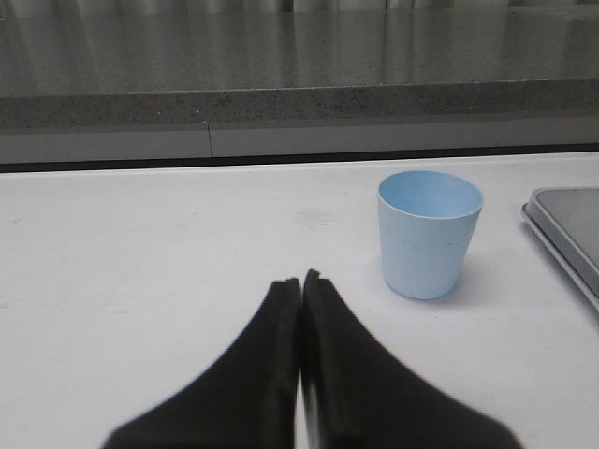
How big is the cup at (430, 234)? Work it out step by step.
True span ≈ 10.4 cm
Opposite edges: (430, 170), (430, 299)
Span in pixels = 299 - 170 = 129 px
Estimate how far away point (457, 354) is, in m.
0.312
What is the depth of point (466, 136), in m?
0.573
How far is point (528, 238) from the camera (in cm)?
42.5
